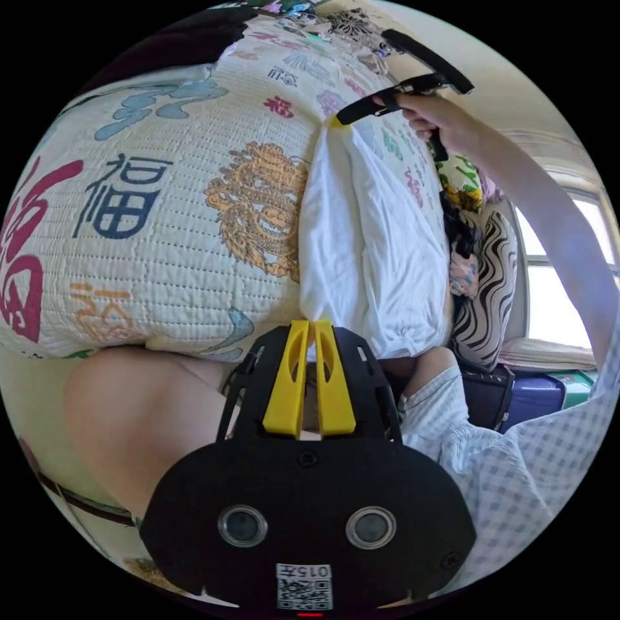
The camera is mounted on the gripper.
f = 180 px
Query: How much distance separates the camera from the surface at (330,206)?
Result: Maybe 18.8 centimetres.
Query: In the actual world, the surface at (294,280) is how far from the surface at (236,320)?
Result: Roughly 6.1 centimetres in a straight line.
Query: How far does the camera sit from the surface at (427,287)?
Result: Depth: 39.3 centimetres.
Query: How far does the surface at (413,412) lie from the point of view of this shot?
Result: Maybe 35.5 centimetres.
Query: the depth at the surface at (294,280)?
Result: Estimated at 15.7 centimetres.
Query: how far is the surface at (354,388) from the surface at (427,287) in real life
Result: The distance is about 43.0 centimetres.
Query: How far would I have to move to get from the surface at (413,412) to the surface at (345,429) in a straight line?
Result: About 41.6 centimetres apart.
